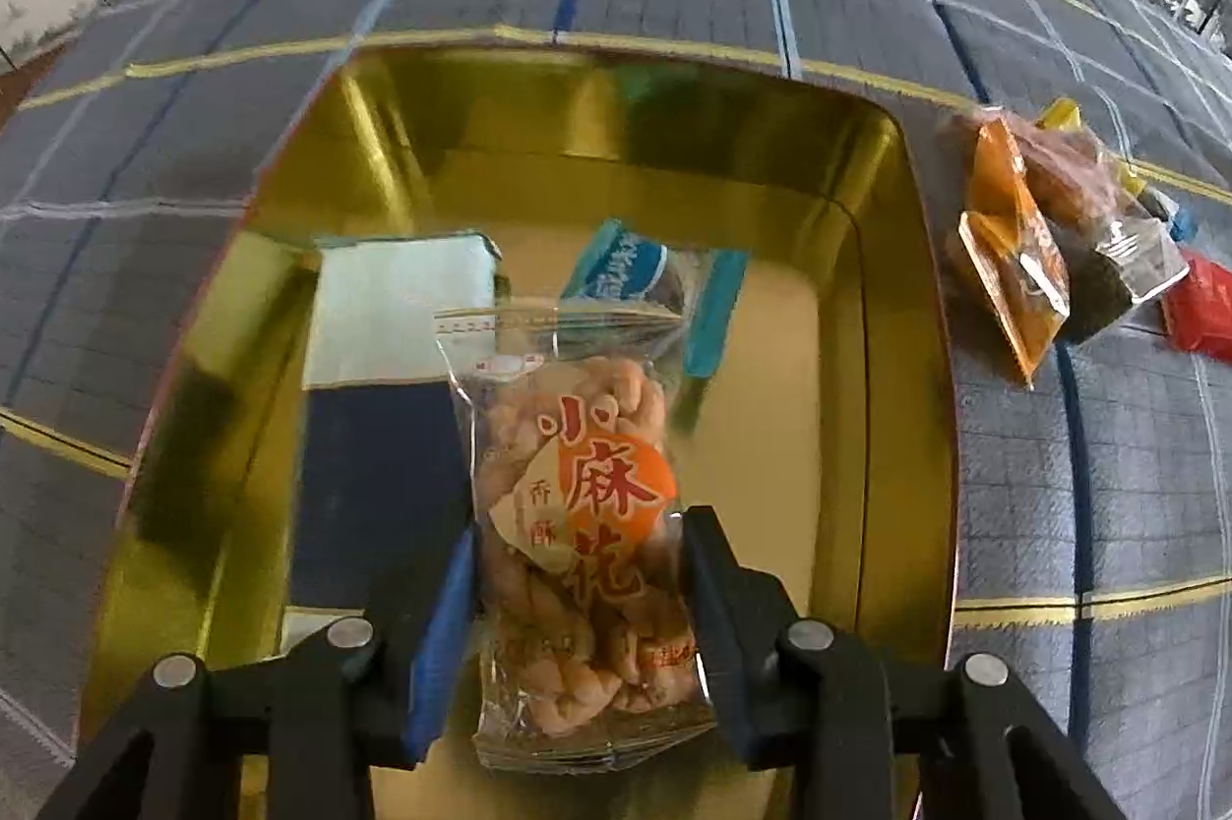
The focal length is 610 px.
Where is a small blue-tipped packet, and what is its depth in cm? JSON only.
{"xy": [625, 266], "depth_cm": 15.9}
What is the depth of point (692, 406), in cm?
16.8
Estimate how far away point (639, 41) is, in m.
0.240
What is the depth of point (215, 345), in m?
0.142
